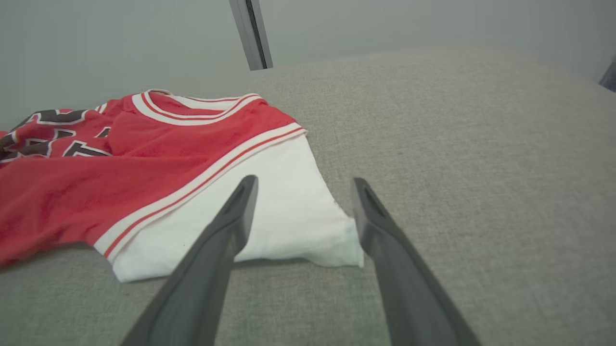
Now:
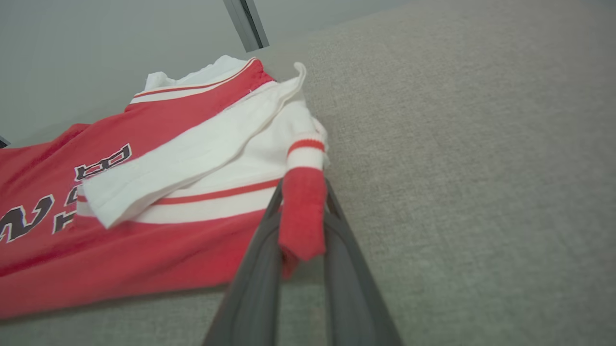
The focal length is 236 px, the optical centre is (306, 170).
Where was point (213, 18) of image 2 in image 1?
[221, 29]
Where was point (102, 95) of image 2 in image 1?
[95, 88]
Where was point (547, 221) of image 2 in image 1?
[523, 281]
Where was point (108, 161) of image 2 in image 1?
hidden
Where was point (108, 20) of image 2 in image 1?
[114, 16]
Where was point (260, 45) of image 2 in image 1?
[263, 61]
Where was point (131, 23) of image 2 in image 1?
[137, 22]
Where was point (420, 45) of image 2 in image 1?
[419, 93]
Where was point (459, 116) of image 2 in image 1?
[450, 169]
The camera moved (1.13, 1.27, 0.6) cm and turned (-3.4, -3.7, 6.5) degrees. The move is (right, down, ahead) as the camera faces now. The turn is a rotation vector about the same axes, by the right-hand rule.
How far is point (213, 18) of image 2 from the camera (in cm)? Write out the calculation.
In image 1: (221, 29)
Lens distortion: small
Without the rotation = (221, 29) rotated by (3.4, 3.7, -6.5) degrees = (219, 23)
Shift in x = 219 - 213 = 6 px, too small to triangulate
Estimated depth ≈ 55.8 cm
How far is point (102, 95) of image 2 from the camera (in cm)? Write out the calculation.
In image 1: (95, 88)
Lens distortion: too large to triangulate
Estimated depth ≈ 68.2 cm
